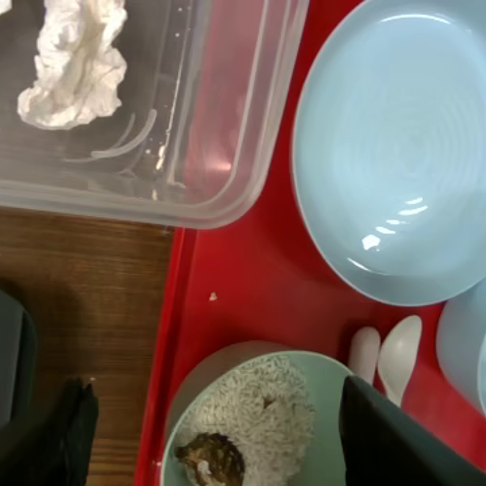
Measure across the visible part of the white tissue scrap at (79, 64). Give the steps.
Actual size ≈ 3.7 cm
Opposite edges: (37, 64), (126, 64)
Size in pixels = 126 − 37 = 89 px
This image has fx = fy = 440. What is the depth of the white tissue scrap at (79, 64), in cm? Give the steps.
Distance from the camera = focal length × actual size ÷ size in pixels = 440 × 3.7 ÷ 89 = 18.3 cm
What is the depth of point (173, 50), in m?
0.214
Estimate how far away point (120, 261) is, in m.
0.228
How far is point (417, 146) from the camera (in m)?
0.267
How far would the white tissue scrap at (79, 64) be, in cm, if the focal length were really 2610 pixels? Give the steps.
Distance from the camera = focal length × actual size ÷ size in pixels = 2610 × 3.7 ÷ 89 = 108.5 cm
